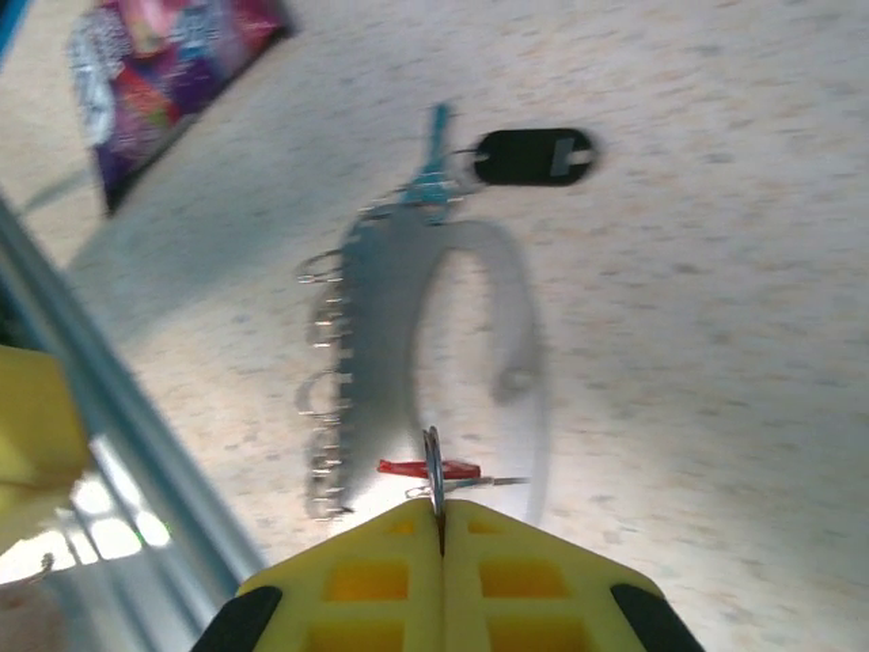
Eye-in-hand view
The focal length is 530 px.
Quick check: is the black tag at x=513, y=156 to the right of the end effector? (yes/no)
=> yes
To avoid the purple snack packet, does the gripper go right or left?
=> right
